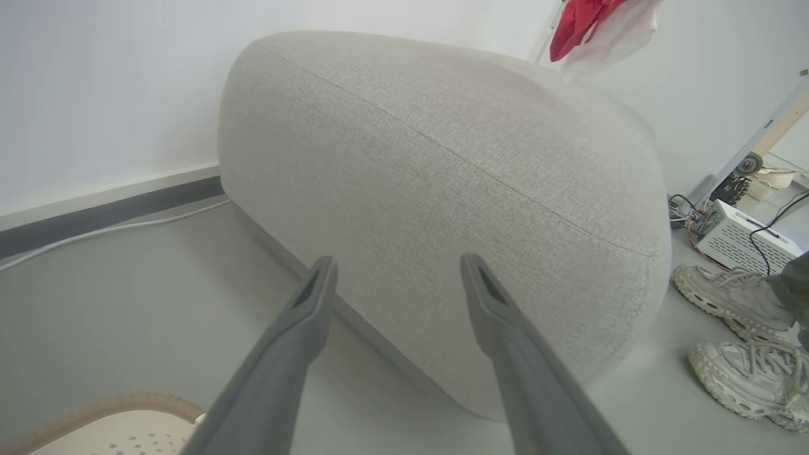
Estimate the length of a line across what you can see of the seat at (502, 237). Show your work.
Real span: about 53.5 cm
Edge pixels: (219, 118), (661, 304)
Span in the image = sqrt((661 - 219)^2 + (304 - 118)^2) = 480 px
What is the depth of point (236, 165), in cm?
42.2
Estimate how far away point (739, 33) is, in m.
0.997
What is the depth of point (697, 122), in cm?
116.9
